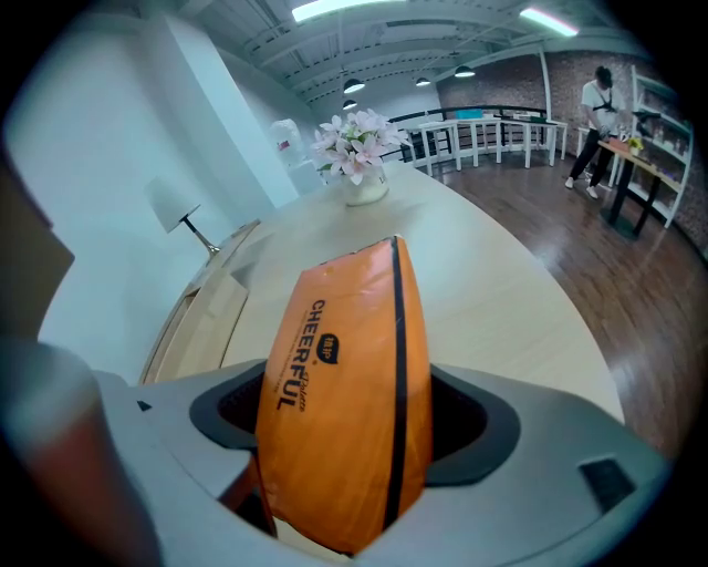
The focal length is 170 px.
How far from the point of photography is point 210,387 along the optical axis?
52 millimetres

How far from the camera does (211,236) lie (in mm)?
765

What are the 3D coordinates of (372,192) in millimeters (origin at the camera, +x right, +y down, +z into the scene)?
(44, -202, 347)

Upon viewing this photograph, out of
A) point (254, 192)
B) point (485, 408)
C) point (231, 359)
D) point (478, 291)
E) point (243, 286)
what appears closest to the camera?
point (485, 408)

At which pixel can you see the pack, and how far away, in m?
(333, 367), 0.082 m

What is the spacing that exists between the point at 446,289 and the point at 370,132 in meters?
0.30

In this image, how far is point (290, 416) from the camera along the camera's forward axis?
0.224 ft

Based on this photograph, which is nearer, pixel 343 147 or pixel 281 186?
pixel 343 147

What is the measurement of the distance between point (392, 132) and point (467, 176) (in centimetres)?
243.8

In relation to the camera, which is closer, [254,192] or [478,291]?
[478,291]

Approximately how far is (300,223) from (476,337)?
46.3 cm

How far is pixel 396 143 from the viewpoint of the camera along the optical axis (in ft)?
0.85

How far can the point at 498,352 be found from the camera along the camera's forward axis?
10.6 centimetres

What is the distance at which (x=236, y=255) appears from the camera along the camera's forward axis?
1.662 feet

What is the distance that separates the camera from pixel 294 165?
1380mm

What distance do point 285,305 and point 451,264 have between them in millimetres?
231

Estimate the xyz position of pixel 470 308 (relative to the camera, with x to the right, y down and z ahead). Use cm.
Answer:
(11.3, 2.5, 14.0)

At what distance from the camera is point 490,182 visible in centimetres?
154.8
